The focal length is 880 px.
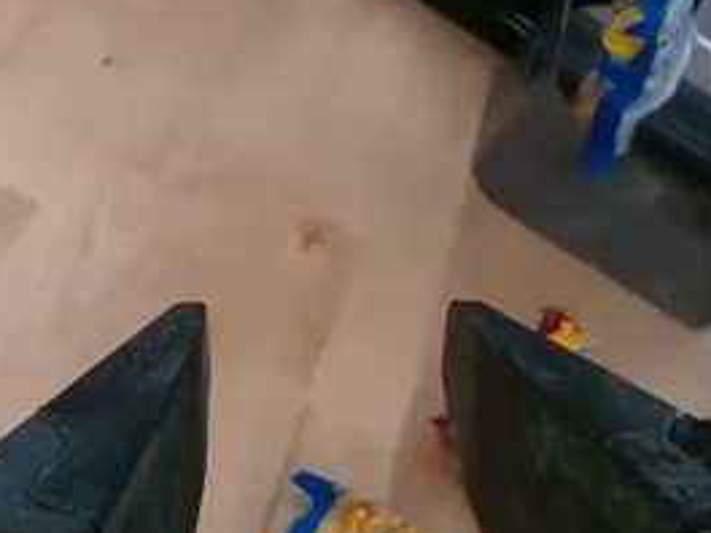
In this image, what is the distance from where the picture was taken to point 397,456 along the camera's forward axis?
0.39 m

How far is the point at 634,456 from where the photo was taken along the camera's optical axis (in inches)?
2.80

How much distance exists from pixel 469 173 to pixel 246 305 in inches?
6.97

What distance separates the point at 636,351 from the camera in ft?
1.64

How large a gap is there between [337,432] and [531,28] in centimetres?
30.1

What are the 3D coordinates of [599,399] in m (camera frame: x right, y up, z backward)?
(0.021, -0.012, -0.081)

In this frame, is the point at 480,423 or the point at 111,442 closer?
the point at 111,442

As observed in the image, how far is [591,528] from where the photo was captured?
75mm

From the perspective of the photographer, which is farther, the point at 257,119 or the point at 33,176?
the point at 257,119

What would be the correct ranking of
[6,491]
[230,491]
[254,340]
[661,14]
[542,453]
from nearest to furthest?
1. [6,491]
2. [542,453]
3. [230,491]
4. [254,340]
5. [661,14]

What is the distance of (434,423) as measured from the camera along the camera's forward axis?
38.2 cm

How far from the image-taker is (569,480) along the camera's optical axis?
0.255 ft

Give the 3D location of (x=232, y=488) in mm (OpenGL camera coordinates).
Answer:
(-48, -85, -338)

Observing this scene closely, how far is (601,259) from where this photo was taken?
510 millimetres

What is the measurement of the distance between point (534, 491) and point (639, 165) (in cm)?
53.2

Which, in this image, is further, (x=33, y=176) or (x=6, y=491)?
(x=33, y=176)

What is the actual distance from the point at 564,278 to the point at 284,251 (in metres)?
0.17

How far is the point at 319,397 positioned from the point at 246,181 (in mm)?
108

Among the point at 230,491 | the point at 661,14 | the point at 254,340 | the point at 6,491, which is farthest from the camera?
the point at 661,14

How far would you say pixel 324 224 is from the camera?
425 millimetres

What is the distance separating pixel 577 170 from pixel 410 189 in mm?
86

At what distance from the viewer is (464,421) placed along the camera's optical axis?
0.335ft

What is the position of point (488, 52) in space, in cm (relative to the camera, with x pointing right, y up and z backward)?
(8.4, 13.7, -56.3)
